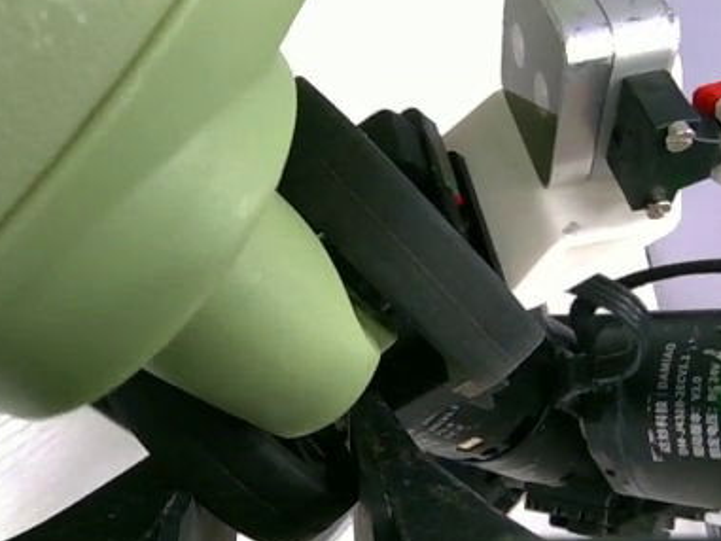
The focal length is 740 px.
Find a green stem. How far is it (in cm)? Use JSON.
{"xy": [263, 330], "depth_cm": 10.0}
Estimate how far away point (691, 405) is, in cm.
18.9
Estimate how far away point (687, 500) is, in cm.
20.3
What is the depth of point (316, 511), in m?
0.123
